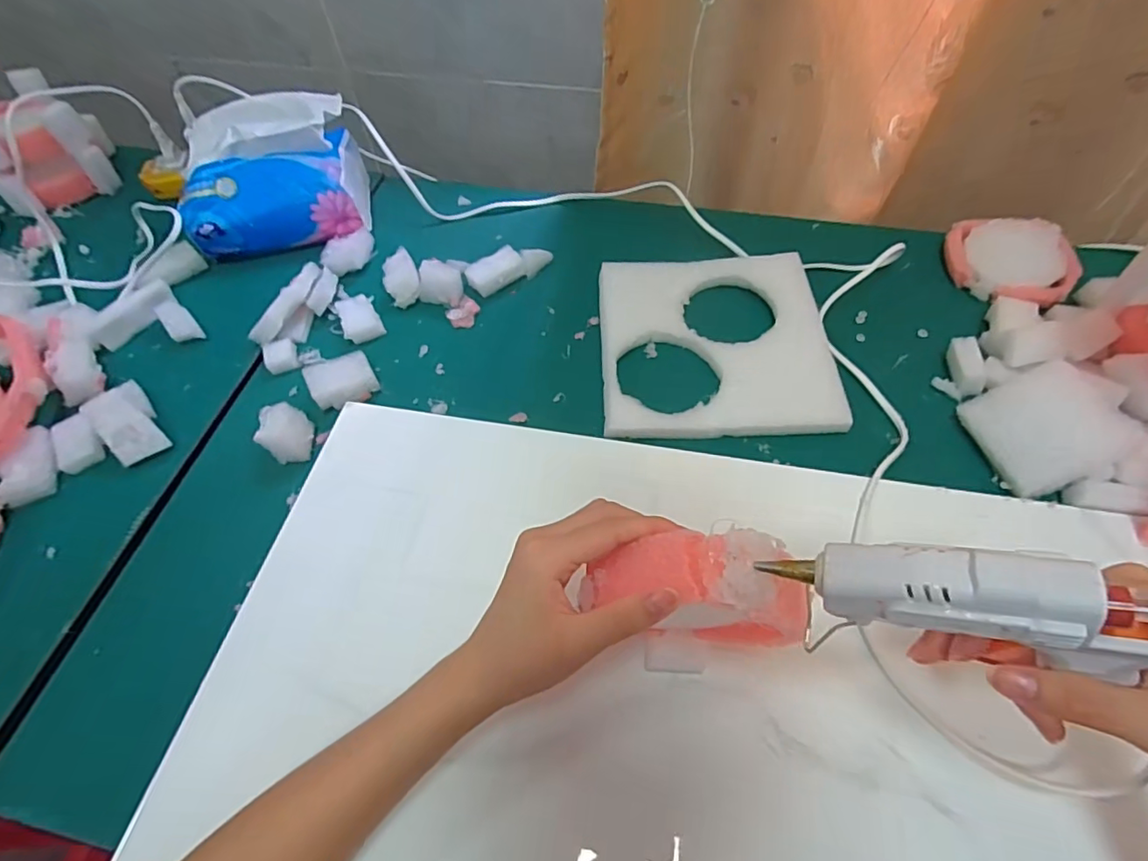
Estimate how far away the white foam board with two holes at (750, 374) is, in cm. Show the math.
Opposite edges: (601, 367), (838, 369)
Physical size ≈ 19.3 cm
Size in pixels = √((838 − 601)² + (369 − 367)²) = 237 px
Focal length ≈ 570 px
Depth = focal length × physical size / size in pixels = 570 × 19.3 / 237 = 46.4 cm
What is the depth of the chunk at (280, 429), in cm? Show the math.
Opposite edges: (283, 401), (284, 464)
Physical size ≈ 4.6 cm
Size in pixels = √((284 − 283)² + (464 − 401)²) = 63 px
Depth = focal length × physical size / size in pixels = 570 × 4.6 / 63 = 41.6 cm
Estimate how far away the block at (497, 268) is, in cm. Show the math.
Opposite edges: (469, 285), (520, 255)
Physical size ≈ 5.4 cm
Size in pixels = √((520 − 469)² + (285 − 255)²) = 59 px
Depth = focal length × physical size / size in pixels = 570 × 5.4 / 59 = 52.2 cm
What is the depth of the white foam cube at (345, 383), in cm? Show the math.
Opposite edges: (308, 391), (373, 371)
Physical size ≈ 5.3 cm
Size in pixels = √((373 − 308)² + (391 − 371)²) = 68 px
Depth = focal length × physical size / size in pixels = 570 × 5.3 / 68 = 44.4 cm
